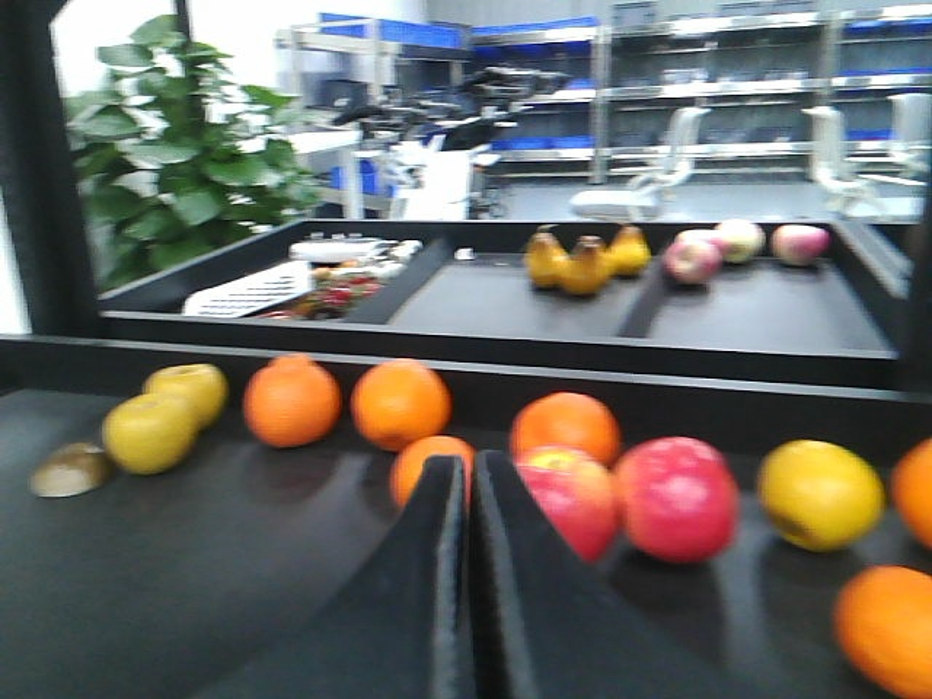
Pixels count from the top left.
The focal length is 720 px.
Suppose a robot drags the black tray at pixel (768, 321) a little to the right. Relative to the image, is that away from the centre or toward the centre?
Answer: away from the centre
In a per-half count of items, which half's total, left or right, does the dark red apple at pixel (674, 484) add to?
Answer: right
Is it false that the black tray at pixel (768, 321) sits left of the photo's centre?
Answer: yes
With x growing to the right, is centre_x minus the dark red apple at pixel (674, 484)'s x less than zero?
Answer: yes
